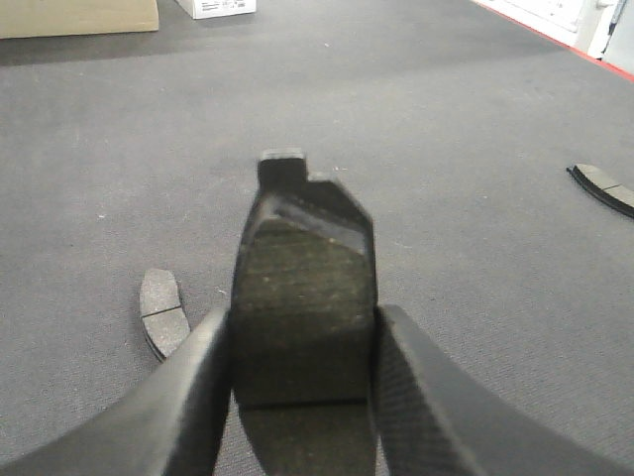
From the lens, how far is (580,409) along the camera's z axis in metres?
0.38

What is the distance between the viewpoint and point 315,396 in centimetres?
11.7

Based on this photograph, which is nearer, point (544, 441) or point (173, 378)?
point (544, 441)

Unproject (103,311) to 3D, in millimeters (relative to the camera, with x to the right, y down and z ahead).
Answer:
(-175, 83, 428)

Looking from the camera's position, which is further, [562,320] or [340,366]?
[562,320]

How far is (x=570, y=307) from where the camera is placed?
45.5cm

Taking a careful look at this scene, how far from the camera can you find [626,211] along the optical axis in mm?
562

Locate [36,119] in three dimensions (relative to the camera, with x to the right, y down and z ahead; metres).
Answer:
(-0.367, -0.133, 0.675)

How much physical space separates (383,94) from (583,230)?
0.37 m

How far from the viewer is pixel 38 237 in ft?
1.63

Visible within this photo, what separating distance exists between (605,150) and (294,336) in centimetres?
70.9

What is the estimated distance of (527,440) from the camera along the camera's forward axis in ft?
0.23

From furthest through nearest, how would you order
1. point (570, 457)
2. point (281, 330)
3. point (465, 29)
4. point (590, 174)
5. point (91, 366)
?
point (465, 29)
point (590, 174)
point (91, 366)
point (281, 330)
point (570, 457)

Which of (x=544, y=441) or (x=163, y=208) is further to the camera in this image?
(x=163, y=208)

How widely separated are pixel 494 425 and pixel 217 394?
0.06 m

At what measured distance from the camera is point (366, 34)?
3.276 feet

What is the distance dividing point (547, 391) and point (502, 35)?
2.770 feet

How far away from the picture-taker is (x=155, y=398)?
84mm

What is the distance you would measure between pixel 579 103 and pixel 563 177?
0.788 feet

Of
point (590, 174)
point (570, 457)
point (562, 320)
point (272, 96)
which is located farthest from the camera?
point (272, 96)

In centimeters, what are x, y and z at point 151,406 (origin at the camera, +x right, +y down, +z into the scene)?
(-2.5, 3.1, 8.2)

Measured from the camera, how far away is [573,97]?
803 mm

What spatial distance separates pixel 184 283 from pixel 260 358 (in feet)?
1.17
